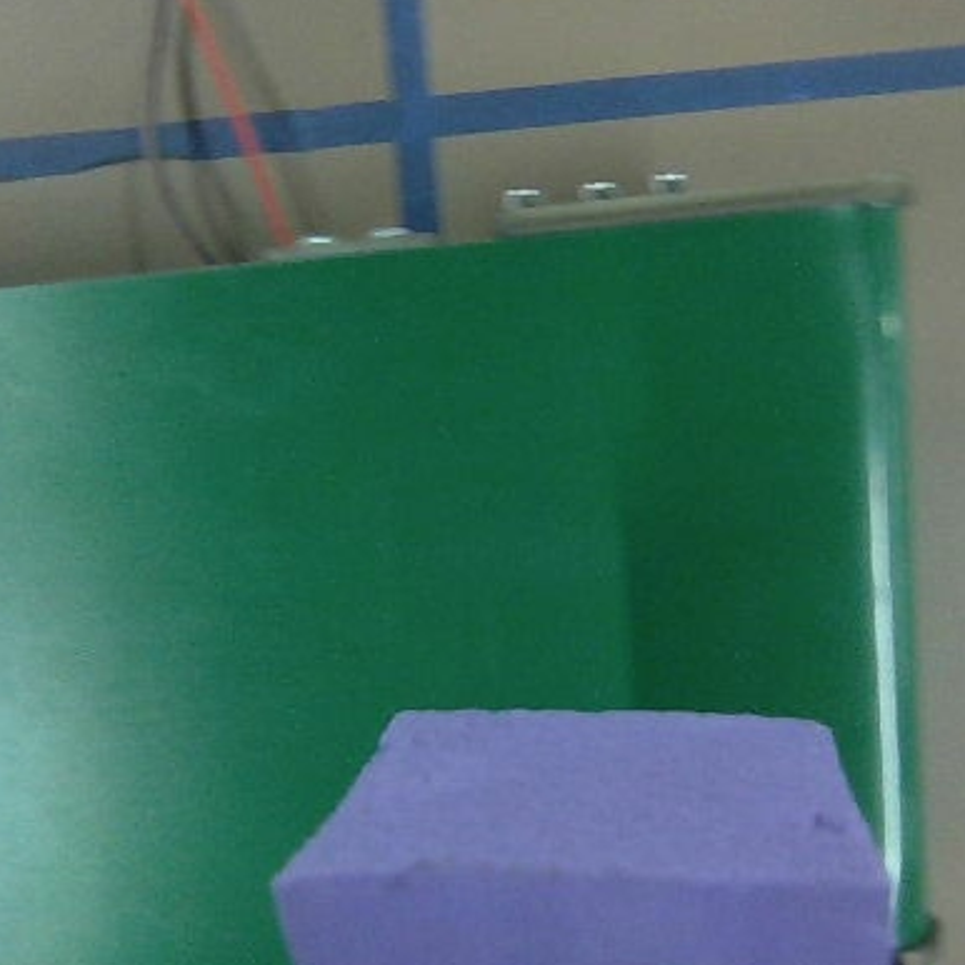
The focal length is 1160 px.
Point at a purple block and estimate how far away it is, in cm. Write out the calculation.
Location: (548, 903)
Opposite edges: (278, 907), (888, 907)
Size in pixels = 888 - 278 = 610 px
Actual size: about 6.3 cm
Distance = focal length * actual size / size in pixels = 1160 * 6.3 / 610 = 12.0 cm
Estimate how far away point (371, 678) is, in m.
0.229
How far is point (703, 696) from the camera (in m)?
0.230
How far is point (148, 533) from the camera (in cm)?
22.7
